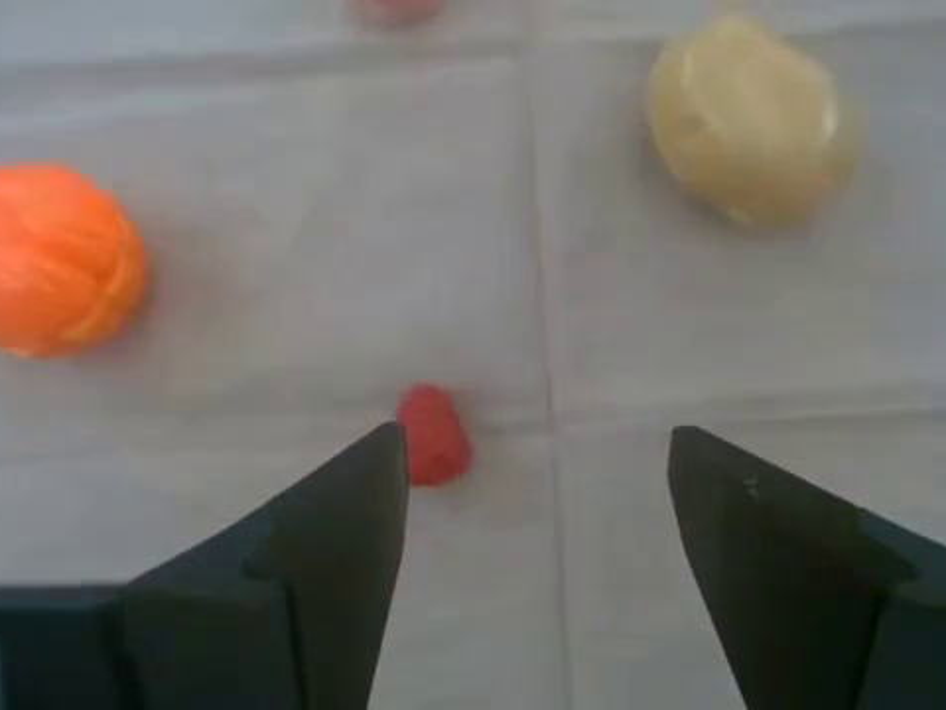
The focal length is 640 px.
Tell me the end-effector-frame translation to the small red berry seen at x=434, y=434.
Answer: 2.5 centimeters left, then 2.3 centimeters down, then 5.2 centimeters forward
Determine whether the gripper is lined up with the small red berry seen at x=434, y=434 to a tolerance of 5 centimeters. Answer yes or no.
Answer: yes
